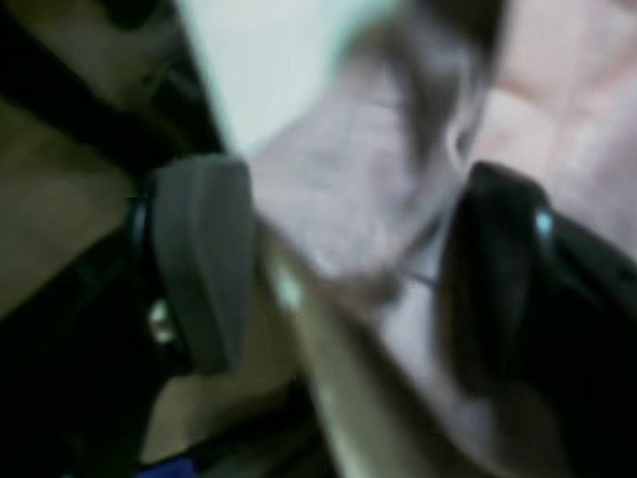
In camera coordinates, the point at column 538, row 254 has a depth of 78 mm.
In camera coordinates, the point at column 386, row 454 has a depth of 152 mm.
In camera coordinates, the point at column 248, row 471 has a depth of 306 mm.
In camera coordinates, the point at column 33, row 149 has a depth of 1243 mm.
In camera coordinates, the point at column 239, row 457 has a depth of 320 mm.
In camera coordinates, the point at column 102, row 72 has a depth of 1180 mm.
